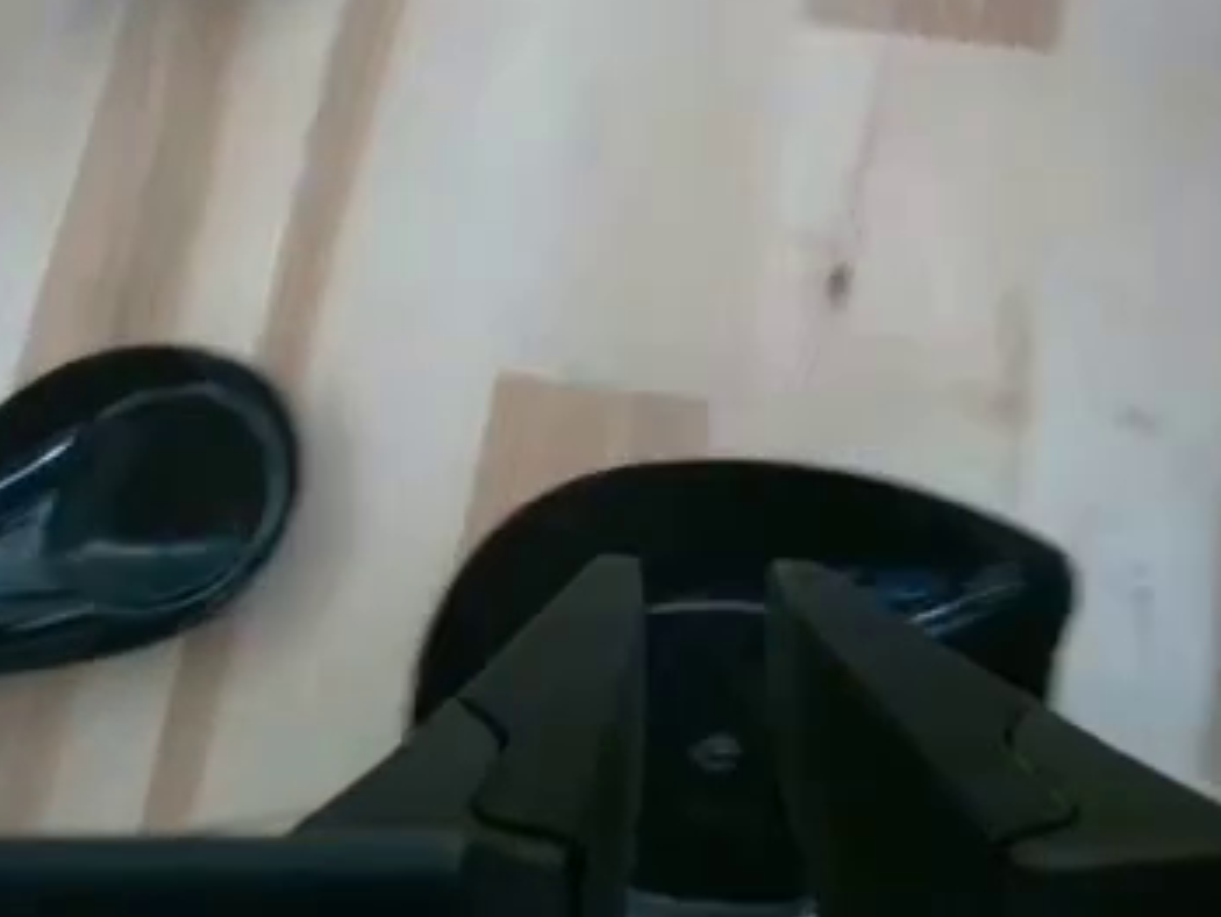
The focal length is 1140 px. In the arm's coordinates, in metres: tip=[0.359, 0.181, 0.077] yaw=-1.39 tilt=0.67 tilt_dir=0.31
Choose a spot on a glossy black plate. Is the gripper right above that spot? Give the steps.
Glossy black plate: at (88, 521)
Where the gripper would land: (715, 660)
Gap right in the picture ~ -0.101 m
Gap up in the picture ~ 0.022 m
Picture right, in the arm's axes = (cos(yaw), sin(yaw)) = (cos(-1.39), sin(-1.39)) = (0.180, -0.984)
Picture up, in the arm's axes = (-sin(yaw), cos(yaw)) = (0.984, 0.180)
Move = gap right * picture right + gap up * picture up = -0.101 * (0.180, -0.984) + 0.022 * (0.984, 0.180) = (0.003, 0.103) m
Goal = tip + move = (0.359, 0.181) + (0.003, 0.103) = (0.362, 0.284) m
Length of the move = sqrt(0.003**2 + 0.103**2) = 0.103 m
Lined up (within 0.02 m)? 0.103 >= 0.02, so no
